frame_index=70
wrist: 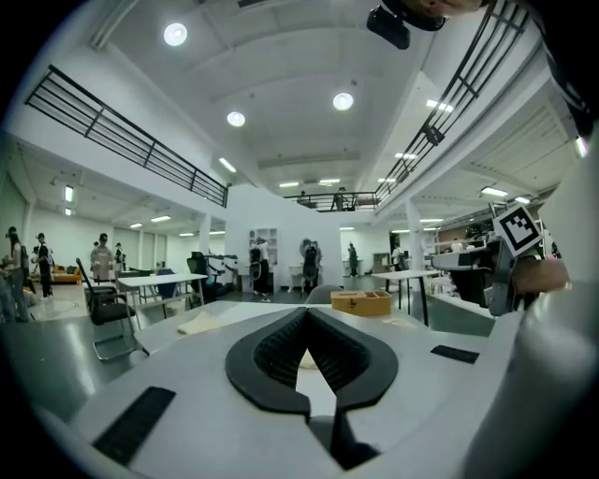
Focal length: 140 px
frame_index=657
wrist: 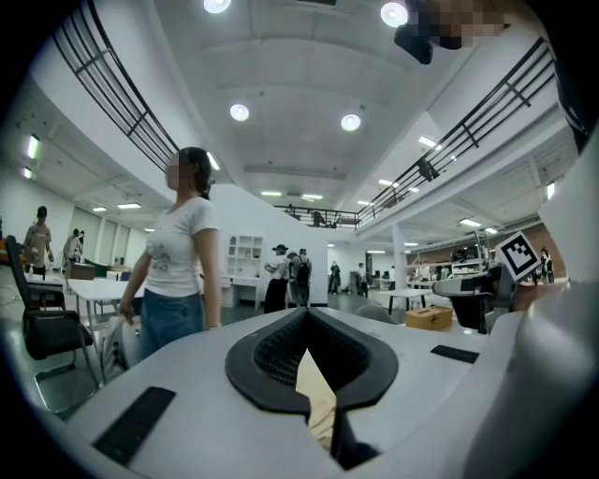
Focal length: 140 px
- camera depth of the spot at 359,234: 5.84 meters
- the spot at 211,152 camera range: 4.43 meters
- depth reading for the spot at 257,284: 3.33 meters
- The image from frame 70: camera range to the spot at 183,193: 3.00 meters
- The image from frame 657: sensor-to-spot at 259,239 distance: 3.87 meters
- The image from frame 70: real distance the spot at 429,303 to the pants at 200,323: 3.38 meters
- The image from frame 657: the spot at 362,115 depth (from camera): 3.76 meters
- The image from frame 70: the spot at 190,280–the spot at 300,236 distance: 3.14 meters
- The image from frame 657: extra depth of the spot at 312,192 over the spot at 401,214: 5.37 meters
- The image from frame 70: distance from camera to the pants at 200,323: 0.51 meters
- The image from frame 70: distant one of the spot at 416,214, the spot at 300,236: the spot at 300,236
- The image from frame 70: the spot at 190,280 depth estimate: 1.55 meters
